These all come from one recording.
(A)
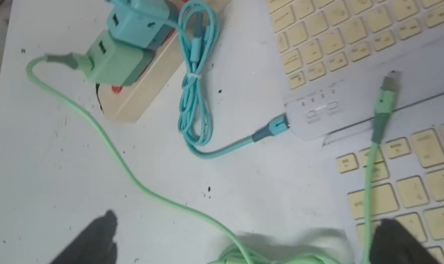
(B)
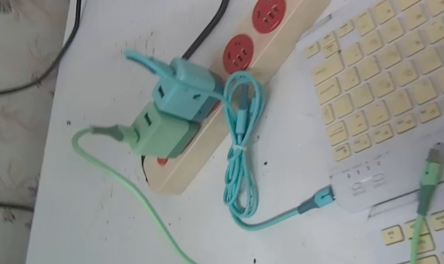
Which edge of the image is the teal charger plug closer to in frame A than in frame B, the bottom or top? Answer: top
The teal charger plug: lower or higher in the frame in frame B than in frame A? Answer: lower
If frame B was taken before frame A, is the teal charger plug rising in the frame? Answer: yes
